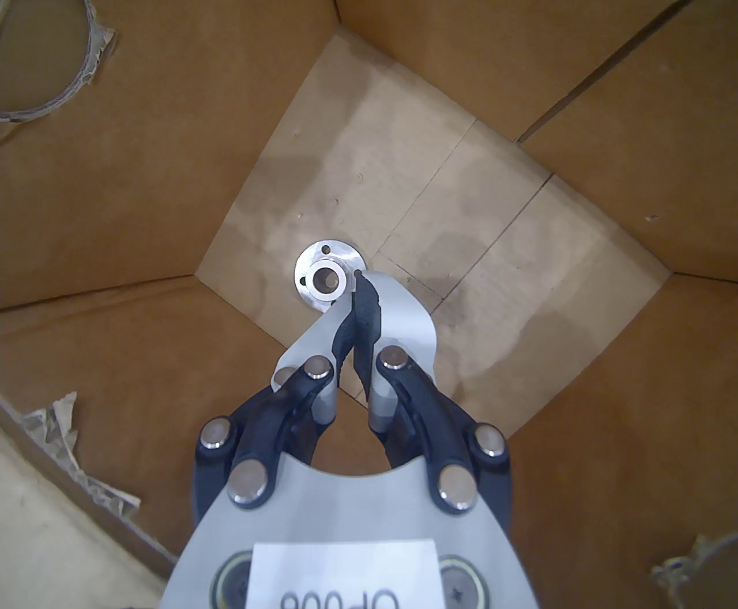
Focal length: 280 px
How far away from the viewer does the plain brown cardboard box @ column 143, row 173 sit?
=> I'd say 136 mm.
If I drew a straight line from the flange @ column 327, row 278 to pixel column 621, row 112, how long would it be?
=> I'd say 185 mm.
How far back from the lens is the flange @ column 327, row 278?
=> Estimated at 214 mm.
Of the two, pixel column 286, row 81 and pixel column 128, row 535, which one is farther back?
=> Pixel column 286, row 81, it's more distant.
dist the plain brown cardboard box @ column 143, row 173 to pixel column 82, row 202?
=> approx 31 mm
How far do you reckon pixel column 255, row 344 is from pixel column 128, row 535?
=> That's roughly 133 mm.
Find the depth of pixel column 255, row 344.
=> 213 mm from the camera.
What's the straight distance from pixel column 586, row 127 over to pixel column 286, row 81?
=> It comes to 177 mm.
